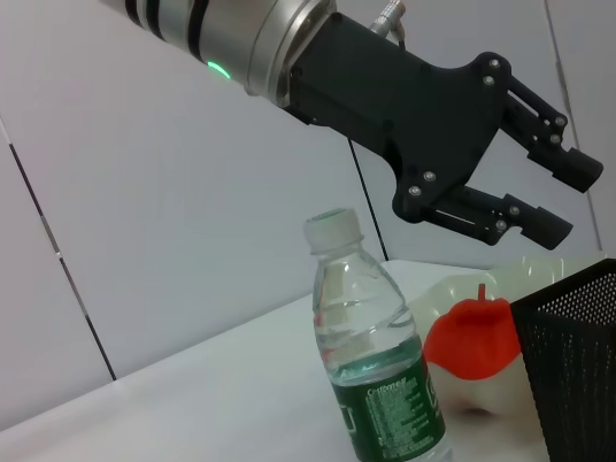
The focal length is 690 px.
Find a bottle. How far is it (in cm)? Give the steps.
Location: (368, 339)
Endpoints: (327, 369), (419, 339)
Span in the image = √((419 − 327)² + (369 − 339)²) = 97 px
True span ≈ 5.8 cm
Distance from the camera = focal length × true span / span in the image = 690 × 5.8 / 97 = 41.3 cm
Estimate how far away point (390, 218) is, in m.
0.973
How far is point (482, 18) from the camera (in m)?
0.676
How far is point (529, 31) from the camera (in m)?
0.635
